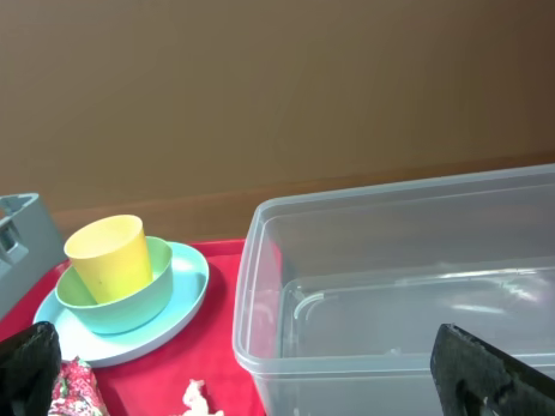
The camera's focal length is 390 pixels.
> If you swept your gaze across the photo from one side edge to the other, which edge, right or left, should you start from to reach the red tray at (144, 384) as late as possible?
[A] right
[B] left
A
> If the gripper is at the image centre, which way, right or left, must it move in the image to reach the red tray at (144, 384)?
[A] left
[B] right
A
